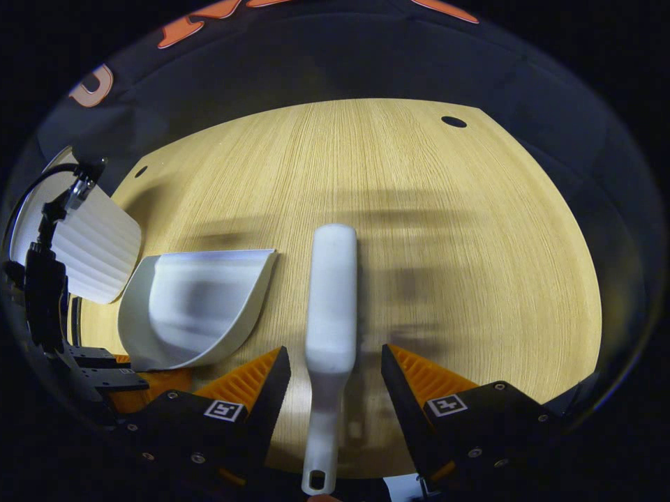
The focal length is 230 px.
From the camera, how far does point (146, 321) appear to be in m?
0.174

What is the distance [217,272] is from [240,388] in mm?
147

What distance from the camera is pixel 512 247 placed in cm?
17.8

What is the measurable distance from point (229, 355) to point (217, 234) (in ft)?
0.470

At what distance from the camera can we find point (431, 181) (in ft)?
0.736

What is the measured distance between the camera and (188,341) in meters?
0.166

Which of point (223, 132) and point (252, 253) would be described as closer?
point (252, 253)

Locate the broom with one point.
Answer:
[331,307]

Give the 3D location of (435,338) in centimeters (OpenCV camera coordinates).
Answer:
(7.8, 7.6, 14.8)

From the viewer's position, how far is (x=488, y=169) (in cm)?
23.3

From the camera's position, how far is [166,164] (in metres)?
0.345

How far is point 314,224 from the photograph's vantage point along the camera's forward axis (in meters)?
0.211

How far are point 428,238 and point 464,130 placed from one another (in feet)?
0.929

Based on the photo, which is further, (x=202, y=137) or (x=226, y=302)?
(x=202, y=137)

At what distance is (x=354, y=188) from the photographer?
22.9cm

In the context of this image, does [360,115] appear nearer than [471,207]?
No

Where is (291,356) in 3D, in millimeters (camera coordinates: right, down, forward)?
(-33, 93, 154)

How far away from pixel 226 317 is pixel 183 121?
54.5 cm
